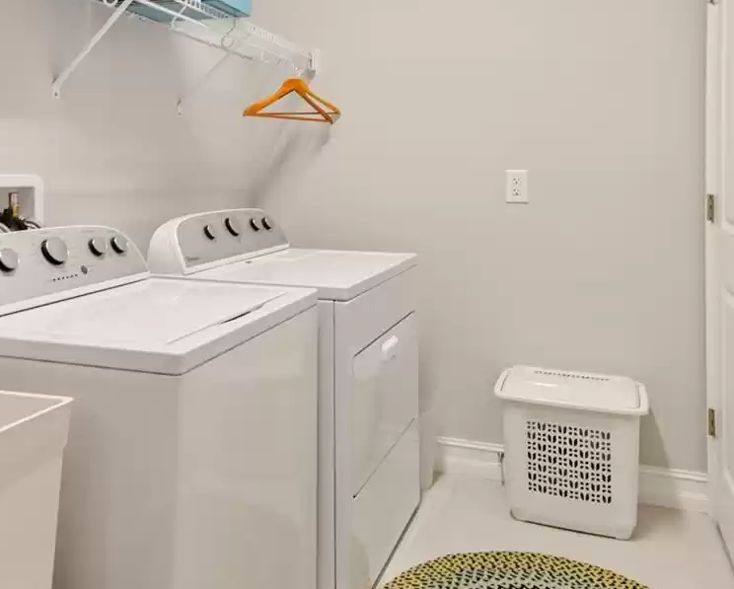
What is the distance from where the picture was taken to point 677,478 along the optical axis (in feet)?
8.91

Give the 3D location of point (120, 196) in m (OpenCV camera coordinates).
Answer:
(-0.71, -0.28, 2.10)

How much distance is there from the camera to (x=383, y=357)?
6.78ft

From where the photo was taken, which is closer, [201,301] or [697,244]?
[201,301]

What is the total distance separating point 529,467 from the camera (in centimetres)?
253

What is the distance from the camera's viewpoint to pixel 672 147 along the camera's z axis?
2535mm

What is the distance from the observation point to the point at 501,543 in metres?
2.44

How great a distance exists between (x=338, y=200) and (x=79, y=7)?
126 centimetres

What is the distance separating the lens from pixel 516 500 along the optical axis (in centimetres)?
258

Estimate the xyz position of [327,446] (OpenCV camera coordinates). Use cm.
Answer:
(-10, 34, 182)

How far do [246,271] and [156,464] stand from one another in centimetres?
99

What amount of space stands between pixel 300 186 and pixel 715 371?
1557mm

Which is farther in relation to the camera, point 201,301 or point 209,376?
point 201,301

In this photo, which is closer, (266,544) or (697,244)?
(266,544)

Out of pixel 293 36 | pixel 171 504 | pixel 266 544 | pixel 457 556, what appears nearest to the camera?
pixel 171 504

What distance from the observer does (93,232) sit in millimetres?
1764

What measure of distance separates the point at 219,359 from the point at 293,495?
49 centimetres

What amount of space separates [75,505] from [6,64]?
1.02 meters

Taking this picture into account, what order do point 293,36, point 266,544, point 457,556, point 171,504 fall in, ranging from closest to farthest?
point 171,504 < point 266,544 < point 457,556 < point 293,36

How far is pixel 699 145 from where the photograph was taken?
98.8 inches

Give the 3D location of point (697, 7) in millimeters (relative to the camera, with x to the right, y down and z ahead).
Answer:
(1093, -957, 2439)

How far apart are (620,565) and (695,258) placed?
982 mm

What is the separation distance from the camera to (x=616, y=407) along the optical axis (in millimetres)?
2390
